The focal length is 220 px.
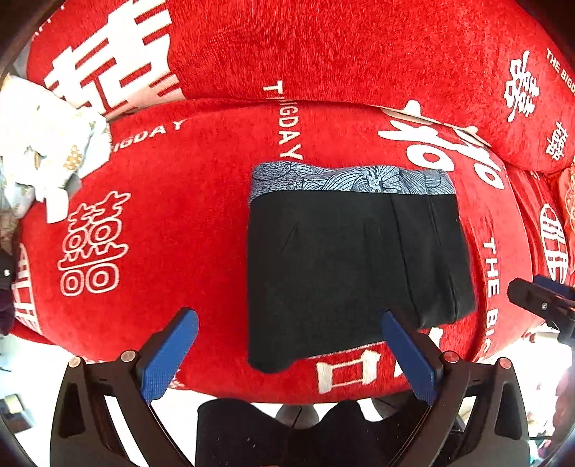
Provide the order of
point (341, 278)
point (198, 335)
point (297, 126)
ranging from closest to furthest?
point (341, 278), point (198, 335), point (297, 126)

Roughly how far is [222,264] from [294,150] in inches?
8.00

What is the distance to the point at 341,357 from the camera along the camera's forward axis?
0.252 meters

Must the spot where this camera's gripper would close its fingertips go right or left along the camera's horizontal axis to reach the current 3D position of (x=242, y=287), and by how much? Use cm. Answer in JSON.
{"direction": "left", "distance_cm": 5.8}

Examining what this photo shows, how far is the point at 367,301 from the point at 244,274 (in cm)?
15.6

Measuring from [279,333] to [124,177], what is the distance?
1.208 ft

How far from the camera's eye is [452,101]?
27.9 cm

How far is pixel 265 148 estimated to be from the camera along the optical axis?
327mm

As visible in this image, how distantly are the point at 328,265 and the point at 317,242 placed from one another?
2.5 centimetres

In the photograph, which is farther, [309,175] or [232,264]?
[232,264]

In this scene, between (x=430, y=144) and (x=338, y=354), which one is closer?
(x=338, y=354)

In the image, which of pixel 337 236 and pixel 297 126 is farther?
pixel 297 126

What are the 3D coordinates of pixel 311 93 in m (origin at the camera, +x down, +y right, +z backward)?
(-0.260, 0.041, -0.320)

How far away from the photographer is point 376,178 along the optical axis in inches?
9.02

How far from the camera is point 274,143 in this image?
1.082 feet

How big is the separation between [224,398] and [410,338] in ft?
1.010

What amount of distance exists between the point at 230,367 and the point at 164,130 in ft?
1.378

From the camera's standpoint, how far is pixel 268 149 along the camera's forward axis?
326 millimetres

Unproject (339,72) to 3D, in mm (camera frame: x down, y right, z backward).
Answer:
(-281, 85, -277)

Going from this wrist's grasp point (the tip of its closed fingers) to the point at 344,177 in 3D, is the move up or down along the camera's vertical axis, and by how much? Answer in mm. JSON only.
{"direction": "up", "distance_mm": 103}

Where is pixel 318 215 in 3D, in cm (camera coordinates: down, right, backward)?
(-2.8, 2.9, -21.5)

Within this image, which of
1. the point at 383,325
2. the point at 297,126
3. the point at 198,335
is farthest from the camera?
the point at 297,126

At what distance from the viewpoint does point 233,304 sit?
0.894 feet

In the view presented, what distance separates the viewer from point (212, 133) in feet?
1.127

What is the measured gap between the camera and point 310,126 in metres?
0.343

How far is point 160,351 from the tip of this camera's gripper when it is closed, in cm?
7.9

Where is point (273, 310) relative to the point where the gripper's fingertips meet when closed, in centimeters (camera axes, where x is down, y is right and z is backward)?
(2.6, -1.3, -6.7)
